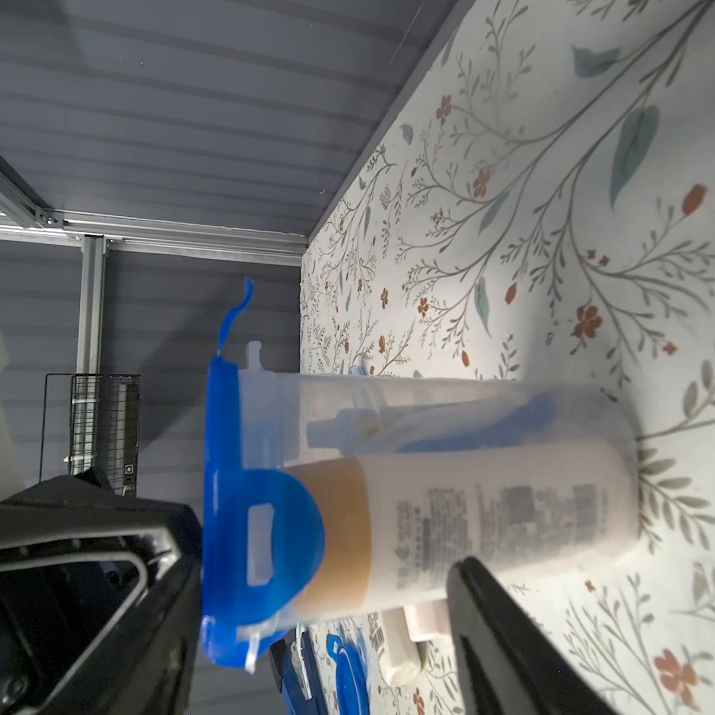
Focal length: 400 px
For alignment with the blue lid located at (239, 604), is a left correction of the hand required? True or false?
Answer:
True
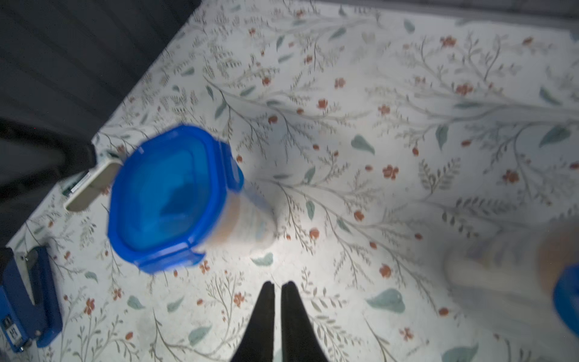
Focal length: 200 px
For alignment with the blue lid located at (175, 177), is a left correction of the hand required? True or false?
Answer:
True
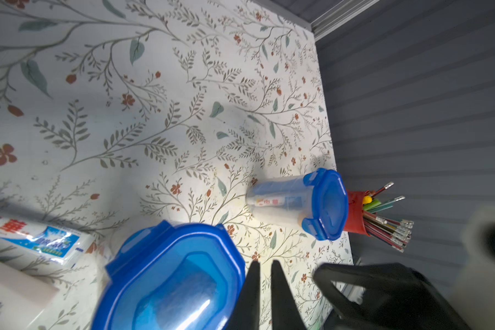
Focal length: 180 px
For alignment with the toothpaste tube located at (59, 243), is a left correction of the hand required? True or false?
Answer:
True
